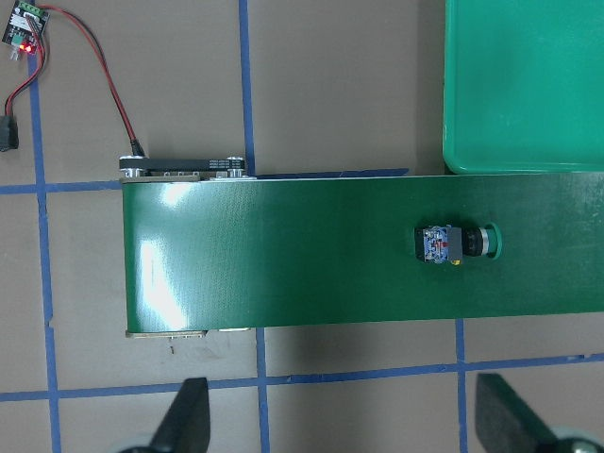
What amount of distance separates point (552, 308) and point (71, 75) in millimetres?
588

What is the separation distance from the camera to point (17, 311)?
0.504m

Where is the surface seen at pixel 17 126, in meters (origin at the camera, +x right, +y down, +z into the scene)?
(-0.327, -0.116, 0.497)

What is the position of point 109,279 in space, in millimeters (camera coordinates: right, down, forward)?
(-226, 60, 508)

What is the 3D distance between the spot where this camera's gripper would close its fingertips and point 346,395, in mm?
394

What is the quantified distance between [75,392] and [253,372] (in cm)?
20.7

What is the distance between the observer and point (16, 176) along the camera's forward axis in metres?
0.499

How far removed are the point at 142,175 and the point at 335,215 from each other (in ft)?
0.654

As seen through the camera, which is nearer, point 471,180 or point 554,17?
point 471,180

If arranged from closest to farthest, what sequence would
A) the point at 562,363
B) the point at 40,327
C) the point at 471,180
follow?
the point at 471,180 → the point at 40,327 → the point at 562,363

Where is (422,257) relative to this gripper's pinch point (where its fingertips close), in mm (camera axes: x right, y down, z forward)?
(106, -28, 279)

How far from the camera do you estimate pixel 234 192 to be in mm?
439

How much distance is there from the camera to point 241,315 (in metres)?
0.441

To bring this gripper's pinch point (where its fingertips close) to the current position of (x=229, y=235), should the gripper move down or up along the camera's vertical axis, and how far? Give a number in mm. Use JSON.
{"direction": "up", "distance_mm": 50}

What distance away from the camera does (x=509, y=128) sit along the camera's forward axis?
1.723ft

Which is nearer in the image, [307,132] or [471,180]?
[471,180]

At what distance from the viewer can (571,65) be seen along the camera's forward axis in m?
0.526

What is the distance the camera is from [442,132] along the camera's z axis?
0.523 meters

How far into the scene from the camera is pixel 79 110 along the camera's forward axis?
0.500 meters

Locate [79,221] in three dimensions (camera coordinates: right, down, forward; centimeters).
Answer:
(-25.9, -0.8, 50.4)

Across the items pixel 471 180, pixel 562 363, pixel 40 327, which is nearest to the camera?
pixel 471 180

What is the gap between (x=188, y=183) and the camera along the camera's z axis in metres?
0.436

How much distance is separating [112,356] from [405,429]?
0.359 m

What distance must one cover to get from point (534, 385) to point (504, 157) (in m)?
0.282

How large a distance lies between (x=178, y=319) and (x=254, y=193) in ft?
0.481

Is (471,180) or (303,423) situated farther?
(303,423)

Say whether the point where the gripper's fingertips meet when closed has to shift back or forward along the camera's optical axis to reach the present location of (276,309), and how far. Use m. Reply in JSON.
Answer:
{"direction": "forward", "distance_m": 0.282}
